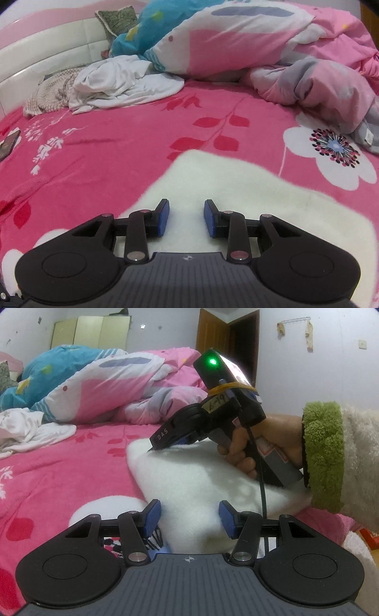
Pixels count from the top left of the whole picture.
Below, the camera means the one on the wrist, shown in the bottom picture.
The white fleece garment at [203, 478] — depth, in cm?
18.5 cm
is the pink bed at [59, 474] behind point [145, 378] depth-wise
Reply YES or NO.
NO
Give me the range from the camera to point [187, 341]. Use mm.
2208 mm
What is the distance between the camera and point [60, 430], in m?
0.472 m
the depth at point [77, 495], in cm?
20.5 cm
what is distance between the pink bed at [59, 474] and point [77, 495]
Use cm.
9.3 cm
